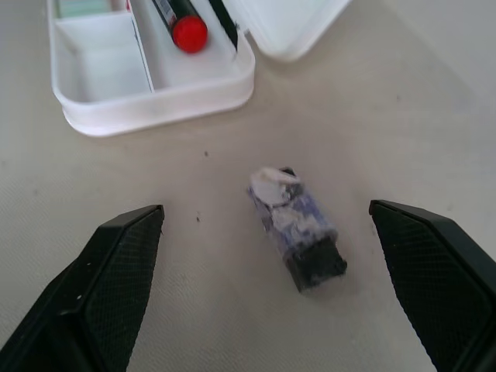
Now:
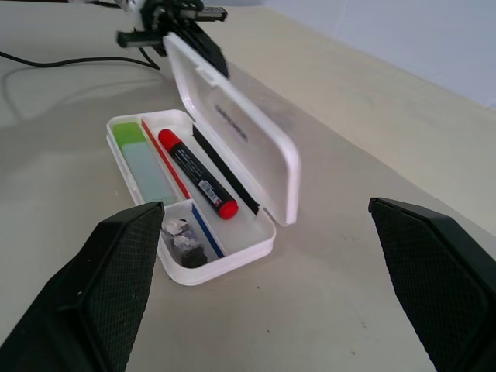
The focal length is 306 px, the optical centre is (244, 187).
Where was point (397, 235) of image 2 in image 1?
on the gripper
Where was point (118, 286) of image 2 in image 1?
on the gripper
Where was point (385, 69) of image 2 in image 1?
out of view
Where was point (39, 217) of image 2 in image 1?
out of view
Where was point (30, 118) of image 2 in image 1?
out of view
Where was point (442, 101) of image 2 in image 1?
out of view
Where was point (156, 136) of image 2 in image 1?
out of view
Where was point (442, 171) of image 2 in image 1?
out of view
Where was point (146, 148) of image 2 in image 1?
out of view
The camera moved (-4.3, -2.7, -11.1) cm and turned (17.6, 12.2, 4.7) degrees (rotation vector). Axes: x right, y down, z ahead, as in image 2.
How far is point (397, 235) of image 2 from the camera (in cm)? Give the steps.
In image 1: it moves with the camera, so can't triangulate
Estimated depth ≈ 8.6 cm
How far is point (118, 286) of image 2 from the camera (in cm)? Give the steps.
In image 1: it moves with the camera, so can't triangulate
Estimated depth ≈ 6.8 cm
